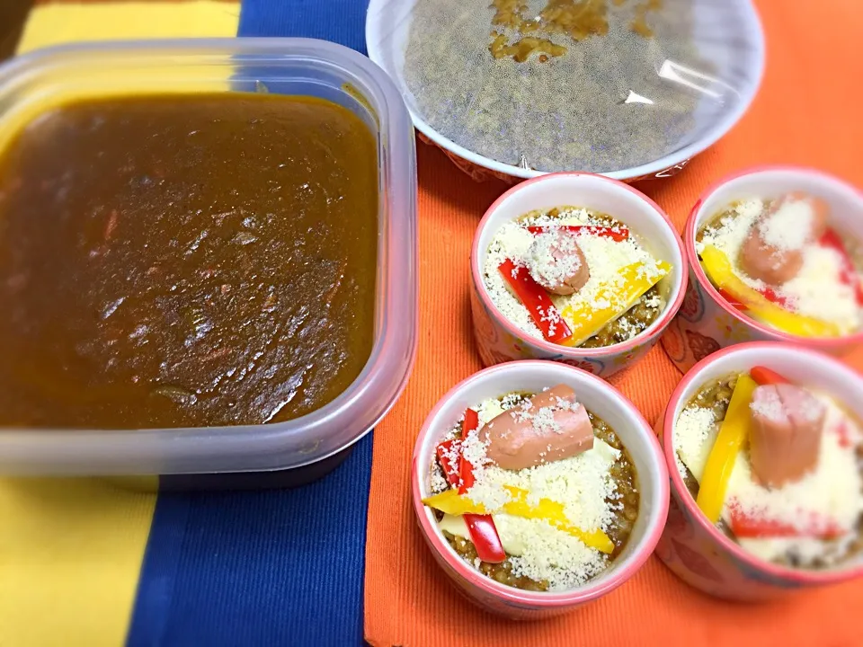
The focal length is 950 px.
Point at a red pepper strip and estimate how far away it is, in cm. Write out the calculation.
Pixel: (473, 520)
Edges: (466, 411), (489, 562)
Apparent span = √((489 − 466)² + (562 − 411)²) = 153 px
True span ≈ 5.2 cm
Distance = focal length × true span / apparent span = 950 × 5.2 / 153 = 32.3 cm
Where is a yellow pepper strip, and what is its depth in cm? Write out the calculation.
Pixel: (523, 511)
Edges: (424, 499), (613, 544)
Apparent span = √((613 − 424)² + (544 − 499)²) = 194 px
True span ≈ 6.6 cm
Distance = focal length × true span / apparent span = 950 × 6.6 / 194 = 32.3 cm
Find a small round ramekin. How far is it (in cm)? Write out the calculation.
Pixel: (596, 404)
Edges: (531, 361), (555, 615)
Apparent span = √((555 − 531)² + (615 − 361)²) = 255 px
True span ≈ 8.8 cm
Distance = focal length × true span / apparent span = 950 × 8.8 / 255 = 32.8 cm
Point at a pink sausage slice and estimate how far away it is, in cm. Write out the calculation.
Pixel: (538, 430)
Edges: (487, 447), (587, 415)
Apparent span = √((587 − 487)² + (447 − 415)²) = 105 px
True span ≈ 3.7 cm
Distance = focal length × true span / apparent span = 950 × 3.7 / 105 = 33.5 cm
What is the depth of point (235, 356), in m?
0.334
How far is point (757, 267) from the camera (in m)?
0.346
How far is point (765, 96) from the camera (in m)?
0.393
